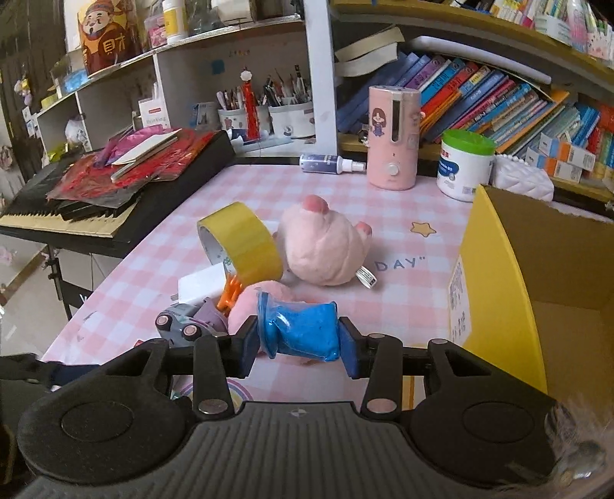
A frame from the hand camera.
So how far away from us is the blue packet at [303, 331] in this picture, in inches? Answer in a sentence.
In camera coordinates, the blue packet at [303, 331] has a depth of 4.9 inches.
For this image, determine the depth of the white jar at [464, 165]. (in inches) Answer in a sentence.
Along the camera's viewing axis, the white jar at [464, 165] is 14.2 inches out.
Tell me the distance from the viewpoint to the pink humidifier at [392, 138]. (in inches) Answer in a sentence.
In camera coordinates, the pink humidifier at [392, 138] has a depth of 15.0 inches.
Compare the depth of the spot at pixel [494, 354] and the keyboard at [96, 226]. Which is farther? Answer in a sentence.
Looking at the spot at pixel [494, 354] and the keyboard at [96, 226], the one further back is the keyboard at [96, 226].
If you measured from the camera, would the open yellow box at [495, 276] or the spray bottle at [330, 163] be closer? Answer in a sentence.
Depth-wise, of the open yellow box at [495, 276] and the spray bottle at [330, 163], the nearer is the open yellow box.
